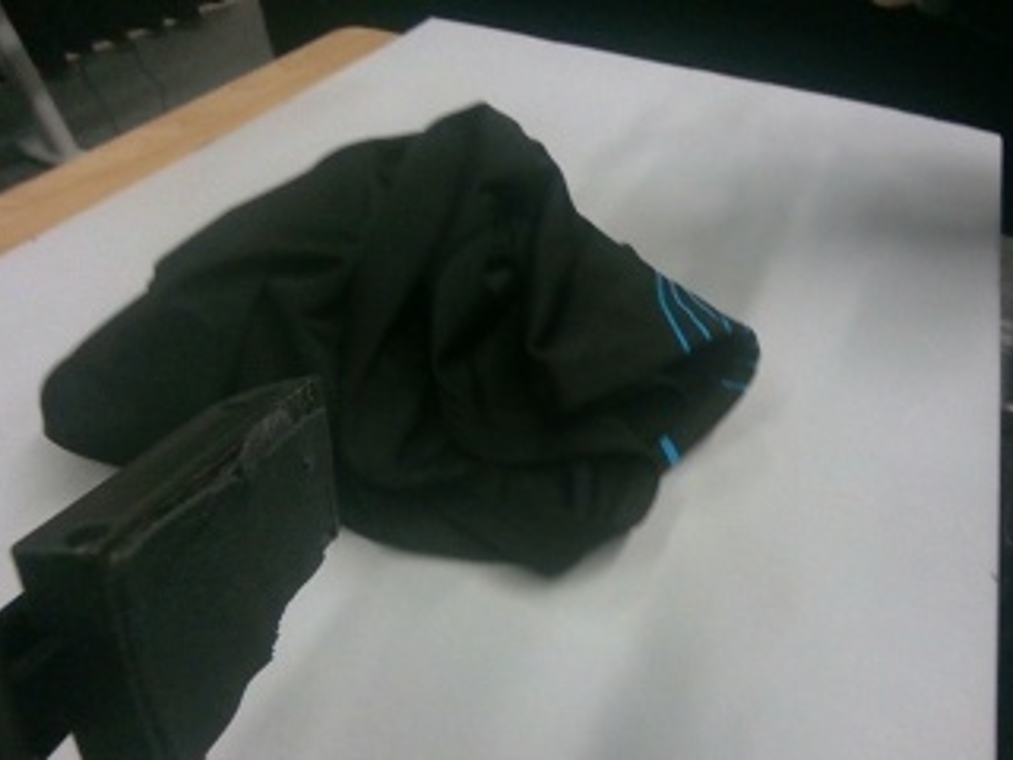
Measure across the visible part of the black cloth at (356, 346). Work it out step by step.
True size ≈ 19.5 cm
Endpoints: (217, 223), (587, 549)
Size in the image = √((587 - 217)² + (549 - 223)²) = 493 px
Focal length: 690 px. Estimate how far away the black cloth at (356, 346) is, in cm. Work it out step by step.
Depth = focal length · true size / size in the image = 690 · 19.5 / 493 = 27.3 cm
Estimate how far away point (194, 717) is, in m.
0.06
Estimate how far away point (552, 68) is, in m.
0.56
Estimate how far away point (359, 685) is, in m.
0.22
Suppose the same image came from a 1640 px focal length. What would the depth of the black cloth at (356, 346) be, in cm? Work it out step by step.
Depth = focal length · true size / size in the image = 1640 · 19.5 / 493 = 64.9 cm
